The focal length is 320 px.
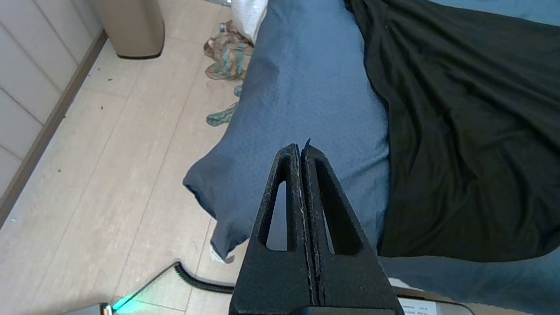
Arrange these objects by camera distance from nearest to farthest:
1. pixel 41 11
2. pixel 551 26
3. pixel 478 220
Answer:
pixel 478 220 < pixel 551 26 < pixel 41 11

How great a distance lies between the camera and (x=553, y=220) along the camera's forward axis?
0.41 metres

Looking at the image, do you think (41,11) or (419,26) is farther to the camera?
(41,11)

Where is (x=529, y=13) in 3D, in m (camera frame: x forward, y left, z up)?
(0.593, -0.456, 0.263)

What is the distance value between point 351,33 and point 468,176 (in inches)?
10.73

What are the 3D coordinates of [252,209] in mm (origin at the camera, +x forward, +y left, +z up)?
(461, 42, -77)

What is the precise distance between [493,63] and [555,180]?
197 mm

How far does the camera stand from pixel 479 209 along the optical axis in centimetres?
41.2

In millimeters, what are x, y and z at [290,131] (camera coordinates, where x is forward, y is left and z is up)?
(435, -13, 36)

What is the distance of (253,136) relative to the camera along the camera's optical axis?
448 mm

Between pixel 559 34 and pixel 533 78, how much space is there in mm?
133

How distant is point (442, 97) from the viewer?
18.50 inches

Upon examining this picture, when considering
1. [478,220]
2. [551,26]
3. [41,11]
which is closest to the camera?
[478,220]

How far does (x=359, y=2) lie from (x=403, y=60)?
12.4 centimetres

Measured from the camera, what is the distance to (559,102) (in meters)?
0.49

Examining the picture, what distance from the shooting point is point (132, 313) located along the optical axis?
85.5 cm

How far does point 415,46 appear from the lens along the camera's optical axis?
51.4 centimetres

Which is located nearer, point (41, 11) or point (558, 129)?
point (558, 129)

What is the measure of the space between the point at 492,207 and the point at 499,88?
0.655 feet

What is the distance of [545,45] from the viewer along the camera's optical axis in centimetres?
54.4

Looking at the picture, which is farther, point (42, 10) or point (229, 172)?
point (42, 10)

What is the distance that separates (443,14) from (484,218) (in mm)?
346

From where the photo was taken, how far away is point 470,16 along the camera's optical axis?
1.814 feet
